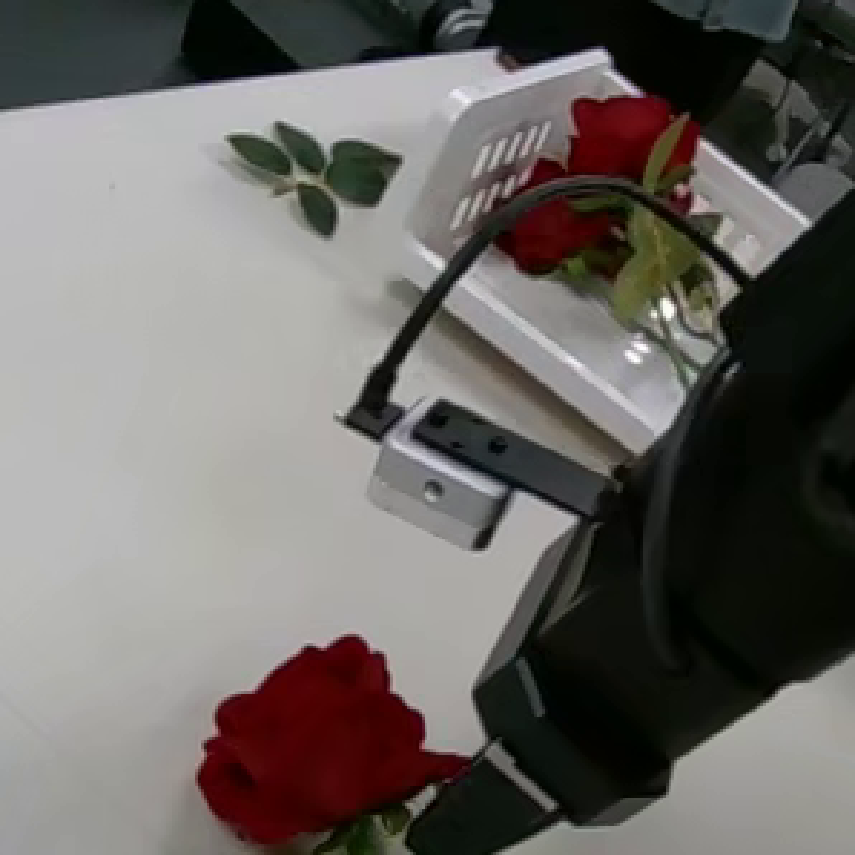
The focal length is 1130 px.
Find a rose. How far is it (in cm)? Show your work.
Position in the image: (319, 738)
Edges: (220, 817), (400, 699)
Apparent span = sqrt((400 - 220)^2 + (817 - 699)^2) = 215 px
True span ≈ 7.6 cm
Distance = focal length * true span / apparent span = 1130 * 7.6 / 215 = 39.9 cm
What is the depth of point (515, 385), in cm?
70.6
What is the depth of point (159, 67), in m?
2.250
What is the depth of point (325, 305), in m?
0.664
